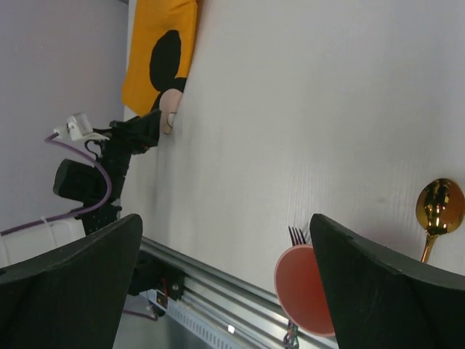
Operator: If the photo is cropped starting at the upper edge, would the cup at pixel column 298, row 280 be removed before the spoon at pixel column 439, row 210?
(A) yes (B) no
Robot: B
Operator: From the camera's view, the cup at pixel column 298, row 280 is not on which side of the spoon at pixel column 439, row 210: right or left?
(A) right (B) left
Robot: A
Operator: Of the two upright gridlines in a rule-of-thirds overlay, which one, left or right, is more distant from the spoon at pixel column 439, row 210?
(A) right (B) left
Robot: B
